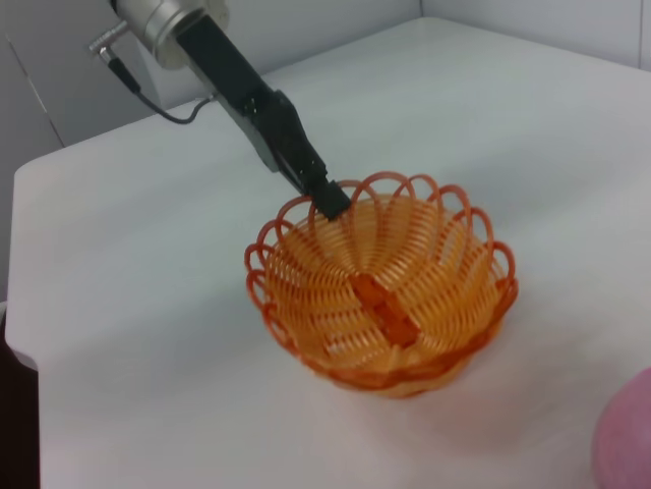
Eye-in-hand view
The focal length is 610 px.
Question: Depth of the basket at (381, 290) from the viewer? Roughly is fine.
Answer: Approx. 0.38 meters

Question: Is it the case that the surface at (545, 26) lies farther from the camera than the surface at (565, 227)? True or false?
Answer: True

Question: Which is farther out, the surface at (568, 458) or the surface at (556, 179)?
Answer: The surface at (556, 179)

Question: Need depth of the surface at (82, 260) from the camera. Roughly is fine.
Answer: Approx. 0.53 meters

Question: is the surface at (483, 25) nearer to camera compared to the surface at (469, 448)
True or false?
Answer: False

